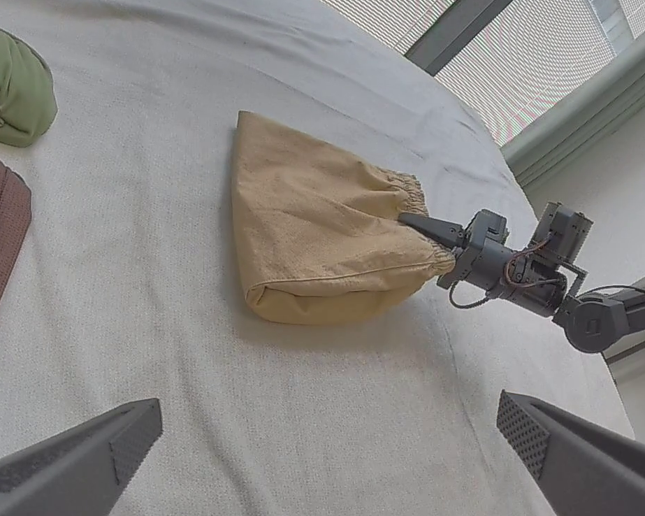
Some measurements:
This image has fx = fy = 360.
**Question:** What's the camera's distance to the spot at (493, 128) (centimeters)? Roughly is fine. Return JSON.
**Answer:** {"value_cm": 163}

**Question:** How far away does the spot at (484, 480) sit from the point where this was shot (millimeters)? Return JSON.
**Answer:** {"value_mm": 384}

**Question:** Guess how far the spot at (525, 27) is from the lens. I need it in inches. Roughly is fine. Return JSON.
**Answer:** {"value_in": 47}

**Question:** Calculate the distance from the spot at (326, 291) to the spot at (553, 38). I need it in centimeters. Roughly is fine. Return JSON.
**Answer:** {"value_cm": 165}

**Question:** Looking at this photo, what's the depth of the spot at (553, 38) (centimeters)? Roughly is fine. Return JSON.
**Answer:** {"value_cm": 122}

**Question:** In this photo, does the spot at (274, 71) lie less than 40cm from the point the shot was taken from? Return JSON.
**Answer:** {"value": false}

